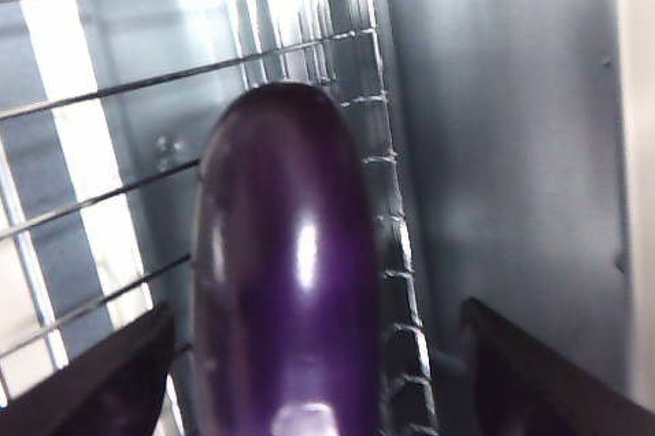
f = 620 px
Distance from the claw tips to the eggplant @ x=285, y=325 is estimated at 1.2 centimeters.
